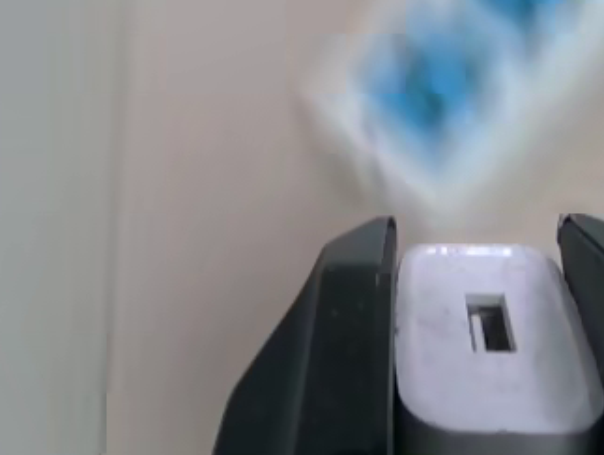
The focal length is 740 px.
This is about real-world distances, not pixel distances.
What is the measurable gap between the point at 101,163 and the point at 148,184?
2.6 centimetres

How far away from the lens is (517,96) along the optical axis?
8.62 inches

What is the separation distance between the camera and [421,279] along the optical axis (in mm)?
92

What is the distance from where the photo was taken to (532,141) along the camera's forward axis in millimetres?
216

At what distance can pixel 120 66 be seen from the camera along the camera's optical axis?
0.298 m

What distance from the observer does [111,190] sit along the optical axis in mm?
287

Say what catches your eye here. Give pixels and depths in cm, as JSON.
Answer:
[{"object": "white charger", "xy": [490, 371], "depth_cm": 7.7}]

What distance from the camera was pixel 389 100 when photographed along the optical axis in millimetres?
235

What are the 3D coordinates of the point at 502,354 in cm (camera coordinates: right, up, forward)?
(2.2, -1.4, 7.9)

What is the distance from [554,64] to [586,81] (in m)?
0.011

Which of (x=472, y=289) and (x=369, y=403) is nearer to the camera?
(x=369, y=403)

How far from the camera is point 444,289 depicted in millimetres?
90

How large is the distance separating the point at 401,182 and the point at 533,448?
16.3 cm

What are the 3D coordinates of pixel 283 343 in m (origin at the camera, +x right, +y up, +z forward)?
(-0.002, -0.011, 0.074)

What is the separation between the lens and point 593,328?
7.9 centimetres

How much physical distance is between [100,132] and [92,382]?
94mm
